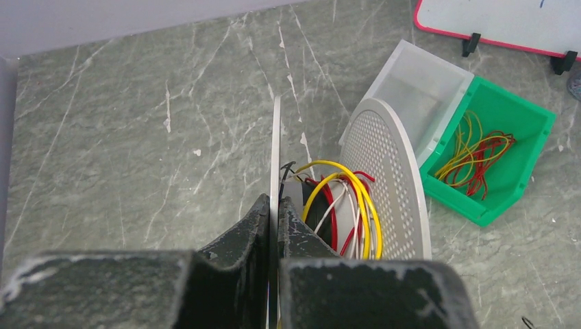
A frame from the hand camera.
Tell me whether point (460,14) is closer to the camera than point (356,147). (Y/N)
N

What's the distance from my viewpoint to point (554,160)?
47.0 centimetres

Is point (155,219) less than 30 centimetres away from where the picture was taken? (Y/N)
N

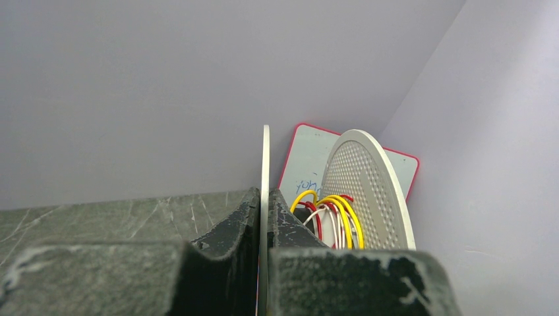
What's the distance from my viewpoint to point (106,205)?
77.1 centimetres

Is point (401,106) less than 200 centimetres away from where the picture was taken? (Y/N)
Y

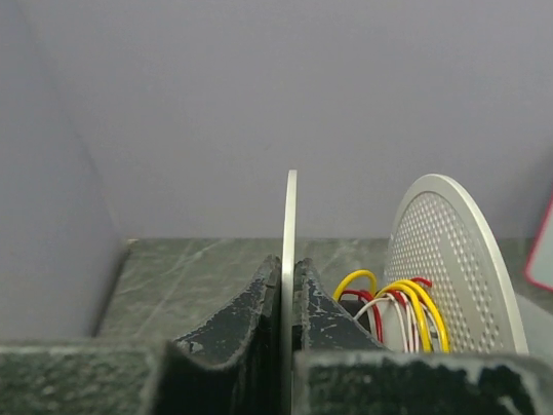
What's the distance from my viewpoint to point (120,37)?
65.6 centimetres

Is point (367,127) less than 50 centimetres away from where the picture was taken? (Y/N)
N

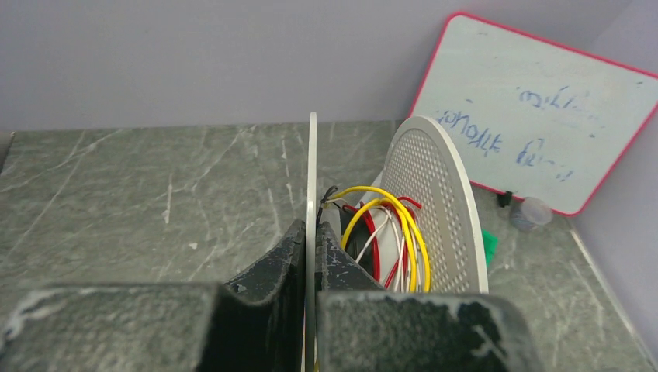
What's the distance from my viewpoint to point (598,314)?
64.0 centimetres

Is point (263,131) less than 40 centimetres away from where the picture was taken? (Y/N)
N

